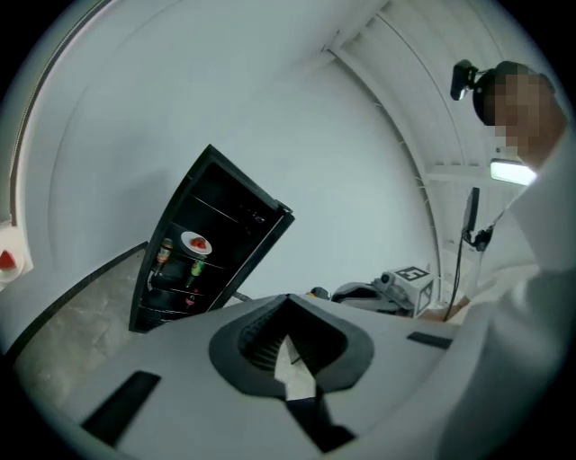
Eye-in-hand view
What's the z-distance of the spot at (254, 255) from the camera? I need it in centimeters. 55.8 cm
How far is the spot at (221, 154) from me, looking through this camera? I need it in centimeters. 34.6 cm
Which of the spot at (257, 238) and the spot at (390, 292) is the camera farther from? The spot at (257, 238)
